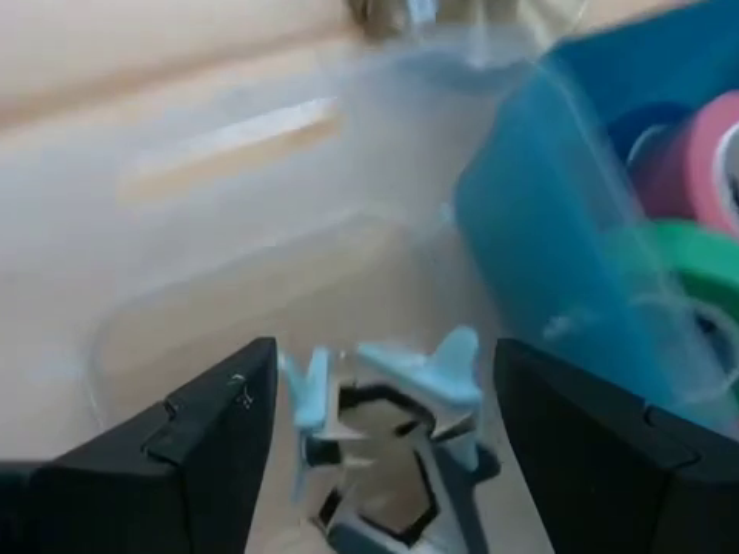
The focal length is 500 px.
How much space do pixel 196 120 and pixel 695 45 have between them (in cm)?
16.3

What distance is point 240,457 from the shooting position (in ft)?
0.264

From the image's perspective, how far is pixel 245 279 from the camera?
165mm

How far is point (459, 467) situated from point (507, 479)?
0.144 feet

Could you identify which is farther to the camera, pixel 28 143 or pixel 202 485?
pixel 28 143

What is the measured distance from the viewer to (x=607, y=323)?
12.8 centimetres

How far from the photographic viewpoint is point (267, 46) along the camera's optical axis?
18.3cm

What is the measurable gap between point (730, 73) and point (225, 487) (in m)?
0.206

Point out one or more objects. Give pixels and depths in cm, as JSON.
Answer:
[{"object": "pale blue staple remover", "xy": [453, 370], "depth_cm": 12.6}]

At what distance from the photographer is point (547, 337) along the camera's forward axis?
0.512 ft

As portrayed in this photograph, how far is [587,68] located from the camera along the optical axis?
0.143 meters

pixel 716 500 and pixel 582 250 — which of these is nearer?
pixel 716 500

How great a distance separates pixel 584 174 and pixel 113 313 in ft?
0.464

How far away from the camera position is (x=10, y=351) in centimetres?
14.4

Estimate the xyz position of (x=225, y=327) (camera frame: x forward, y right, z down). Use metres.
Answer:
(0.161, -0.047, 0.016)

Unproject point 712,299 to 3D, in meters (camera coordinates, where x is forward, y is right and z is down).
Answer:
(0.135, 0.089, 0.006)

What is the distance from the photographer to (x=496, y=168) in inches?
5.89
